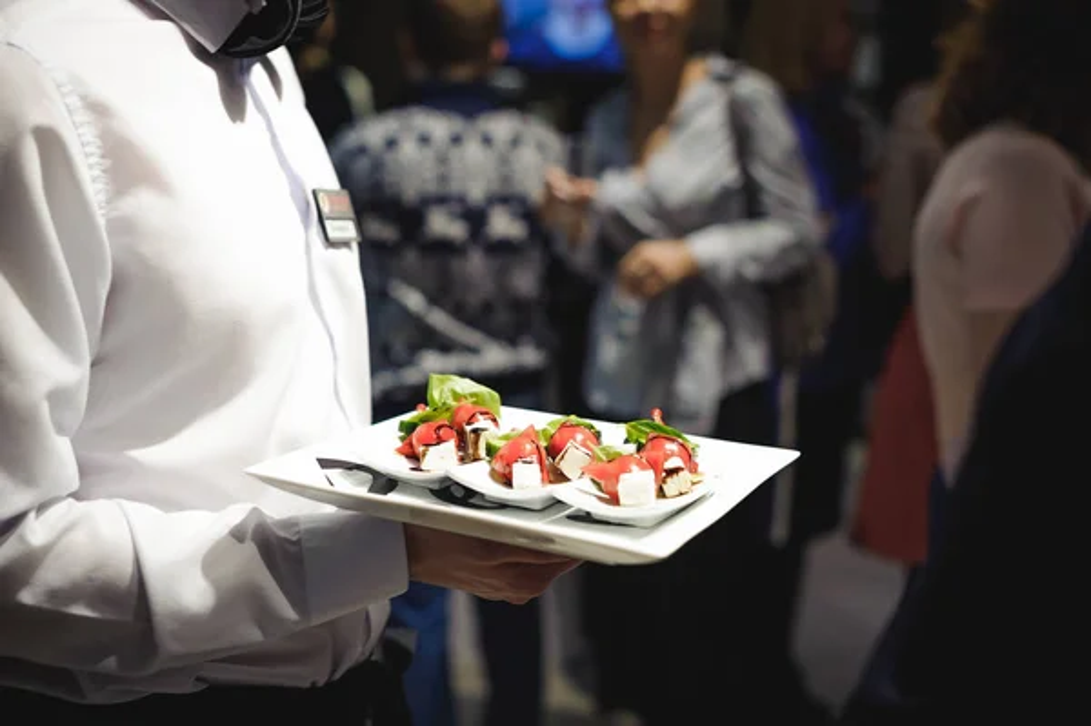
**What's the distance from my viewpoint to the white rectangular tray at [520, 523]? (Unit: centimetres) No need to be exact. Just the number.**
114

**From the camera, how far is the appetizer at [457, 415]? (Unit: centimetres) No need to be exact. Just the number.**
127

**I'd like the distance from the camera to the shirt cuff at [351, 563]. (Unit: centimetres) No need to be exact. Just the number.**
123

**Checking: how far is pixel [17, 497] from my camera right now? (Unit: centimetres) No need to be exact. Just the number.**
115

**Could you estimate how far pixel [640, 523] is from the camera? (Unit: centimetres) No need to be exact. Just the number.**
116

**For this image, determine the depth of pixel [10, 541]. (Unit: centimetres) No need to be exact. Just the number.**
116

**From this vantage point, how far off is pixel [250, 534]? (Unit: centimetres) No need to be exact. Just the number.**
122

